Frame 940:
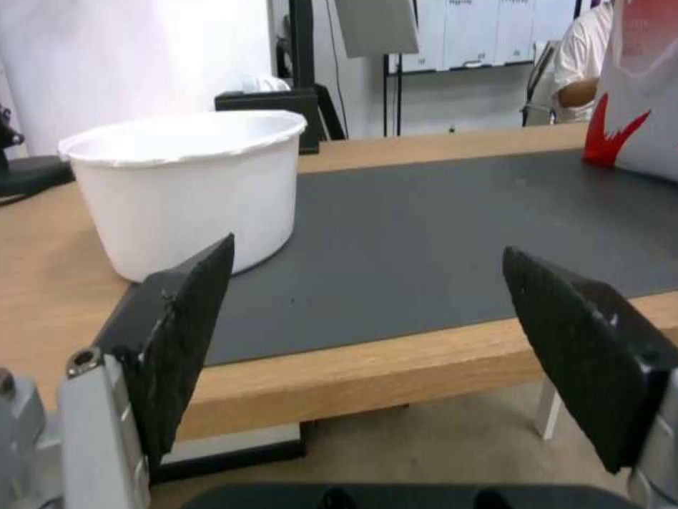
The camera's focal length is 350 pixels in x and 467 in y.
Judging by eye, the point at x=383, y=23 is 178.8 cm from the camera.
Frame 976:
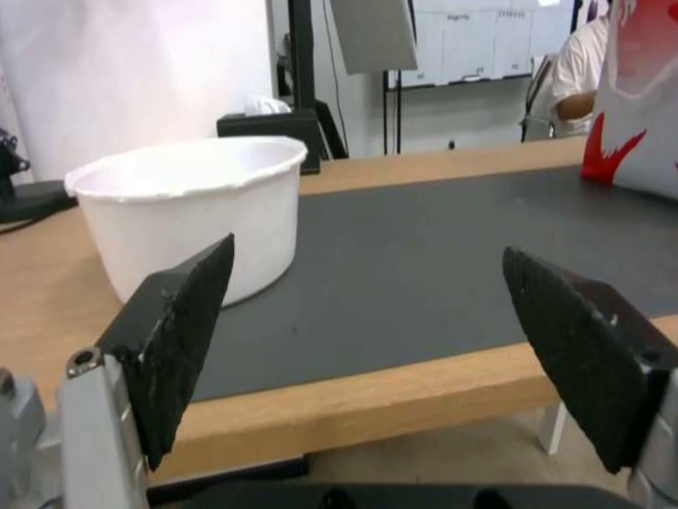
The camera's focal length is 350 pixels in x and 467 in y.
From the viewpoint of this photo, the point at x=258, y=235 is 30.8 cm away.
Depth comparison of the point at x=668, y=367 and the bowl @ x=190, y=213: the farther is the bowl @ x=190, y=213.
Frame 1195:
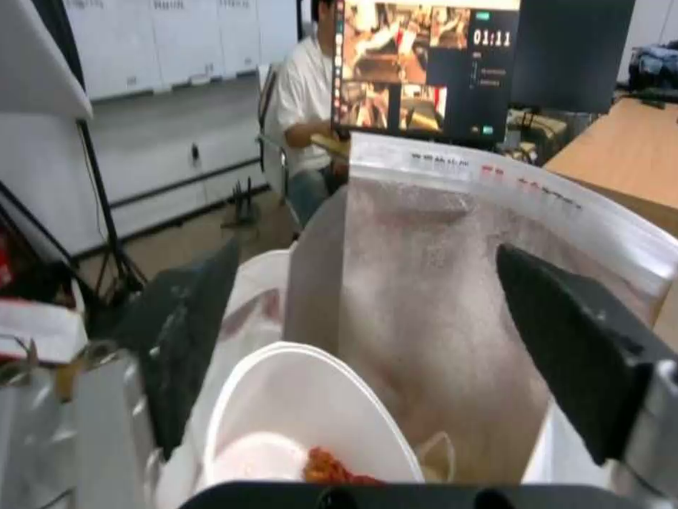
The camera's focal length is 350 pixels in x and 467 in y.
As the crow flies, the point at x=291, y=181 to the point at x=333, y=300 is 155.4 cm.
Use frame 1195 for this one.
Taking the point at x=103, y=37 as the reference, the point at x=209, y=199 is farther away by 89.1 cm.
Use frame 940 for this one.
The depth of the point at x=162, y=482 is 109.6 cm.
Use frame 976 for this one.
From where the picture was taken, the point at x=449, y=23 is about 278.2 cm away.
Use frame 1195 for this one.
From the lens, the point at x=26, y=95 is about 122.3 cm away.
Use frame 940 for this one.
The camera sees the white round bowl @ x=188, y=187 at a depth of 26.3 cm.
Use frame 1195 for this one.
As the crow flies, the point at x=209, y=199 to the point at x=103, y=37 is 113.5 cm.
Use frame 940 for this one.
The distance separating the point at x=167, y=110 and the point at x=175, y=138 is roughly 39.9 cm.
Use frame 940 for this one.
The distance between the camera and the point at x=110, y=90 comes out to 74.6 cm.
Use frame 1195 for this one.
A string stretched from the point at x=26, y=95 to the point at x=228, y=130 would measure 174.3 cm.
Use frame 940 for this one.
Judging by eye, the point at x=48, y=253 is 37.7 cm from the camera.
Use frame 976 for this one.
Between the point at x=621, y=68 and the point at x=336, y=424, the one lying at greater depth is the point at x=621, y=68.
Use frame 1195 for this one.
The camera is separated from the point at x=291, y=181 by 191.3 cm.
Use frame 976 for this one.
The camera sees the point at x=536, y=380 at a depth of 23.5 cm.
